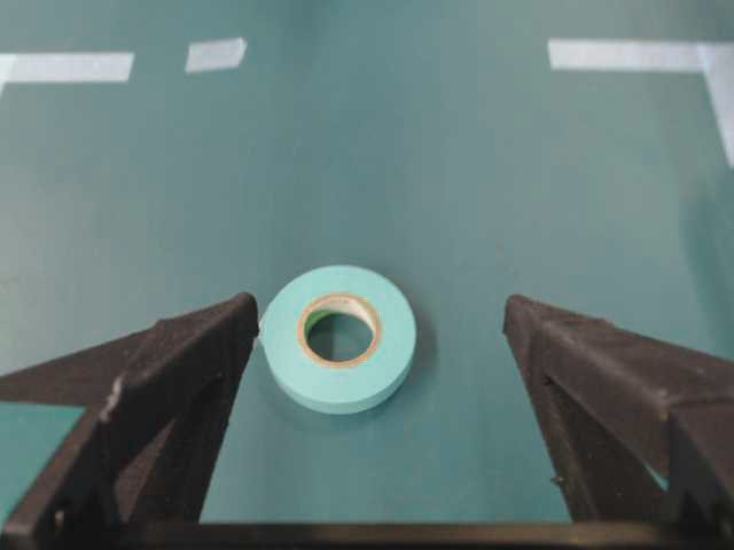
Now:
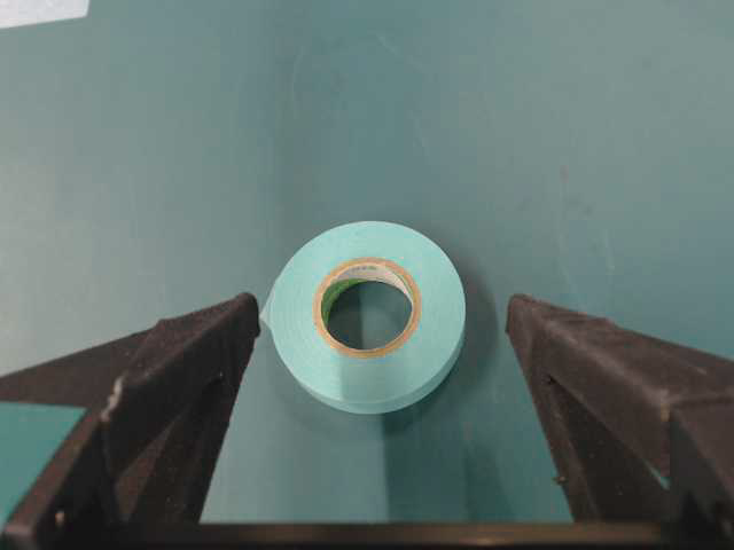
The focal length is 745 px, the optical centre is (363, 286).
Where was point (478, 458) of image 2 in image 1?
[417, 452]
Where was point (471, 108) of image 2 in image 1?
[430, 186]
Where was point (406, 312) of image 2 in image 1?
[368, 337]
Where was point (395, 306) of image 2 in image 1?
[359, 334]
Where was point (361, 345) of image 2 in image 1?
[333, 359]
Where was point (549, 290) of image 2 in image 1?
[480, 329]
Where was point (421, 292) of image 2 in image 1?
[382, 322]
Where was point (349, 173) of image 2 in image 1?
[330, 228]
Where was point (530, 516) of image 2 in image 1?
[454, 497]
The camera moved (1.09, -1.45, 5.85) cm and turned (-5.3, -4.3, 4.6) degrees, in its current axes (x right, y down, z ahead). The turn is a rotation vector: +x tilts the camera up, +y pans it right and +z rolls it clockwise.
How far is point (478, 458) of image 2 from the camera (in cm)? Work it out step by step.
Same point in image 1: (417, 452)
Lens distortion: small
Without the rotation = (417, 452) rotated by (5.3, 4.3, -4.6) degrees = (483, 375)
Parallax in y = 375 - 458 = -83 px
Pixels from centre = 375 - 286 = 89 px
Depth = (focal length * move down - pixels from centre * move ahead) / parallax = (745 * (-1.45) - 89 * 5.85) / (-83) = (-1080.25 - 520.65) / (-83) = -1600.9 / (-83) = 19.3 cm
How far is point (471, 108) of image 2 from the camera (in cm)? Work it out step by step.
Same point in image 1: (430, 186)
Lens distortion: small
Without the rotation = (430, 186) rotated by (5.3, 4.3, -4.6) degrees = (477, 106)
Parallax in x = 477 - 471 = 6 px, too small to triangulate
Estimated depth ≈ 23.6 cm
